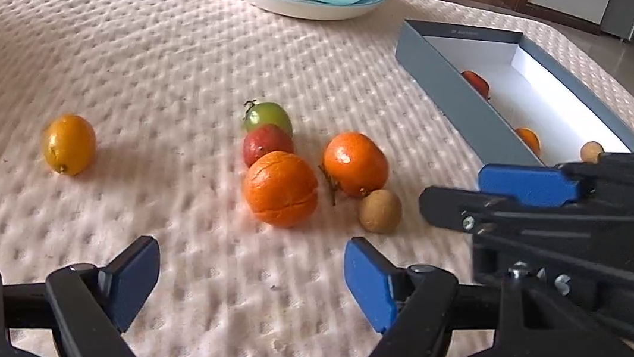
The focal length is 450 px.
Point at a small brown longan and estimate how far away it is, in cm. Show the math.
Location: (379, 211)
Edges: (380, 189), (380, 234)
Apparent size = 234 - 189 = 45 px
Actual size ~ 2.5 cm
Depth = focal length * actual size / apparent size = 450 * 2.5 / 45 = 25.0 cm
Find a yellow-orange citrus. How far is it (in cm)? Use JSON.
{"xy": [68, 145], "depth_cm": 23.5}
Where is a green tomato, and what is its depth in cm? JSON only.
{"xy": [268, 117], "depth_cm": 27.8}
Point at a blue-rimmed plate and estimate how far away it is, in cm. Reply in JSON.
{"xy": [302, 6], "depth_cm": 43.8}
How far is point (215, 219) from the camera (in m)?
0.237
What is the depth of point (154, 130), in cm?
29.1
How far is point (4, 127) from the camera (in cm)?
27.2
